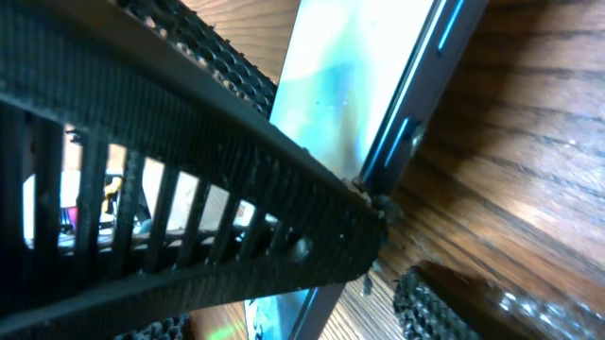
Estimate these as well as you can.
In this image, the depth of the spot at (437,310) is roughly 7.3cm.
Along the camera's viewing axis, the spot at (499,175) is 7.8cm out.
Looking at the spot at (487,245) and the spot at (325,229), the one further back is the spot at (487,245).
